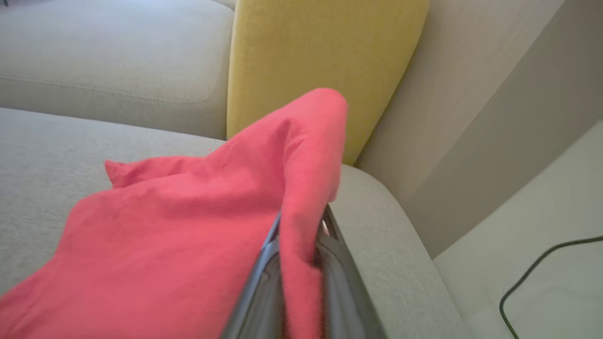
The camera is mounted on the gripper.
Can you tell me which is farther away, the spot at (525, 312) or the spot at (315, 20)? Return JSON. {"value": "spot at (525, 312)"}
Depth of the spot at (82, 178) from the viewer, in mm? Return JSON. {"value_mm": 213}
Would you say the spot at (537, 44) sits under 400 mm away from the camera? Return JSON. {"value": true}
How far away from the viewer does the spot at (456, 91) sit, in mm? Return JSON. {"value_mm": 334}
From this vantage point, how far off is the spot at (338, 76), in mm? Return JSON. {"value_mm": 391}
